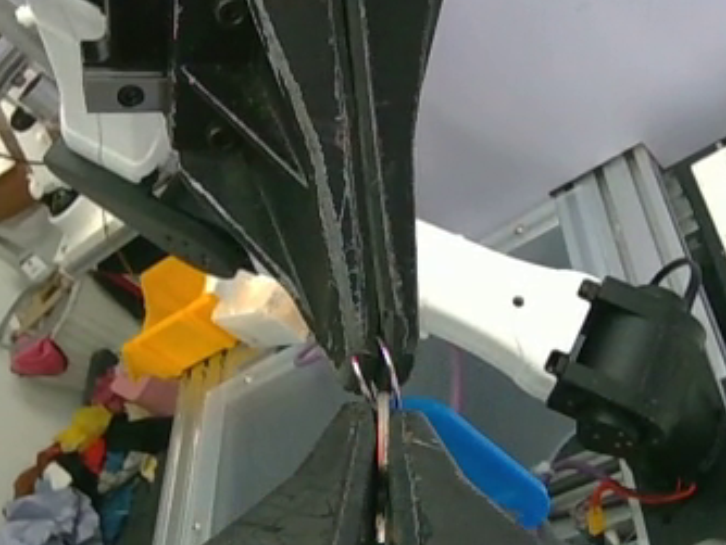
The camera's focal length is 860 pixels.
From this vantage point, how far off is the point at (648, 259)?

66.1 centimeters

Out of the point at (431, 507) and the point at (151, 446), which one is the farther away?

the point at (151, 446)

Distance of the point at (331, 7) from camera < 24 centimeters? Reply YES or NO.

YES

